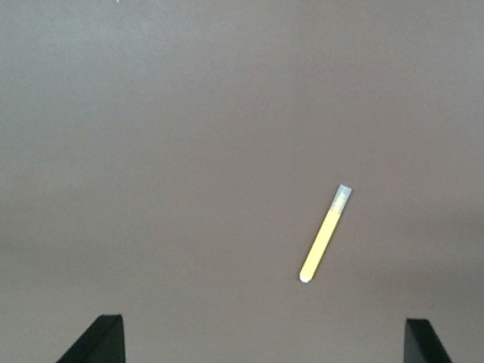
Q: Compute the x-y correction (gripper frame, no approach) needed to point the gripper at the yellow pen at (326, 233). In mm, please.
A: right by 47 and down by 87
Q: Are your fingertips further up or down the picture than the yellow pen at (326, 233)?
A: down
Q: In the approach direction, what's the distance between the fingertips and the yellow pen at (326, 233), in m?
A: 0.425
